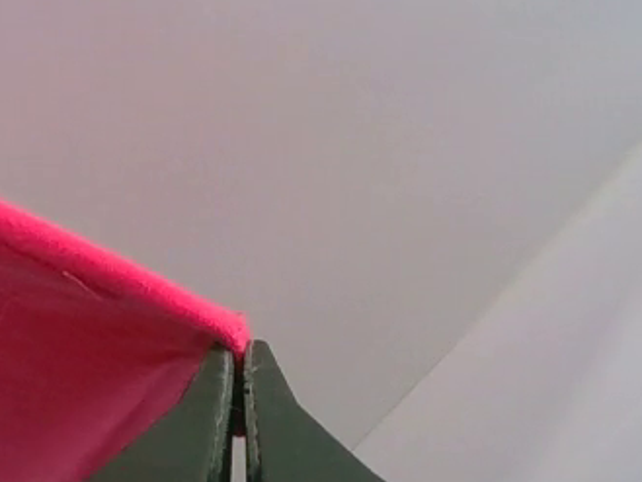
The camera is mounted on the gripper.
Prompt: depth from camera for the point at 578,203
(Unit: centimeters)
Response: about 76.0 cm

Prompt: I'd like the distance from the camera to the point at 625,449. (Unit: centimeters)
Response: about 57.3 cm

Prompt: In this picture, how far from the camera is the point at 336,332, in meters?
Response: about 0.804 m

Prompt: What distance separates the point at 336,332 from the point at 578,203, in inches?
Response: about 10.6 in

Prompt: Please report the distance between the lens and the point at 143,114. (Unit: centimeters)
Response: about 71.0 cm

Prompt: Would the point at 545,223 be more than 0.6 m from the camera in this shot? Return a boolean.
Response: true

